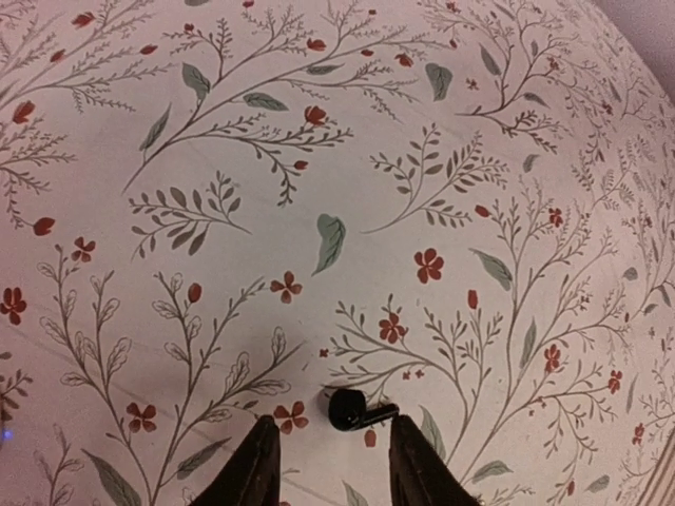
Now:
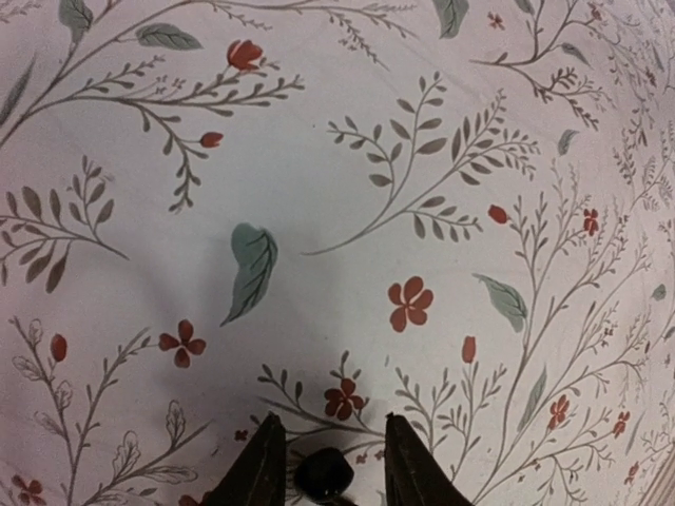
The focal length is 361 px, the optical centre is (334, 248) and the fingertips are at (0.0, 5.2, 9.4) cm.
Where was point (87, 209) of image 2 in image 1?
[221, 203]
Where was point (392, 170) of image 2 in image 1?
[410, 184]
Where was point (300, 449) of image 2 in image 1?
[364, 365]
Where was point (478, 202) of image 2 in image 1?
[467, 203]
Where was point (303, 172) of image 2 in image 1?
[357, 185]
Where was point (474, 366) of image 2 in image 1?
[478, 311]
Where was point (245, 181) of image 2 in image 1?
[323, 189]
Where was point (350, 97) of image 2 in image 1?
[381, 141]
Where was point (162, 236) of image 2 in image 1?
[273, 220]
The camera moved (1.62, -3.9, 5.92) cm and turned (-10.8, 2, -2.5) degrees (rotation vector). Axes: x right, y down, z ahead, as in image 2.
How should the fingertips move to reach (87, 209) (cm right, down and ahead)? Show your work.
Match in image 1: (221, 203)
Lens distortion: too large to triangulate
Depth by eye ≈ 8.4 cm
Right of the camera ≈ -6.9 cm
Down from the camera ≈ -1.1 cm
From the fingertips = (right, down, depth) − fingertips = (-6.9, -1.1, 8.4) − (0.0, 5.2, 9.4) = (-6.9, -6.3, -1.0) cm
Would closing now pinch that exact spot? no
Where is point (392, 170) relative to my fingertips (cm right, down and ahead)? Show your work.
Match in image 1: (410, 184)
Lens distortion: small
Corrected for the turn = (410, 184) rotated by (10.8, -2, 2.5) degrees = (405, 115)
Shift in y = 115 − 170 = -55 px
Pixels from centre = 115 − 248 = -133 px
Depth = (focal length × move down − pixels from centre × move ahead) / shift = (361 × (-3.9) − (-133) × 5.92) / (-55) = (-1407.9 − (-787.36)) / (-55) = -620.54 / (-55) = 11.3 cm
Right of the camera = (x − centre x) × depth / focal length = (392 − 334) × 11.3 / 361 = 1.8 cm
Down from the camera = (y − centre y) × depth / focal length = (170 − 248) × 11.3 / 361 = -2.4 cm
From the fingertips = (right, down, depth) − fingertips = (1.8, -2.4, 11.3) − (0.0, 5.2, 9.4) = (1.8, -7.6, 1.9) cm
Would closing now pinch that exact spot? no
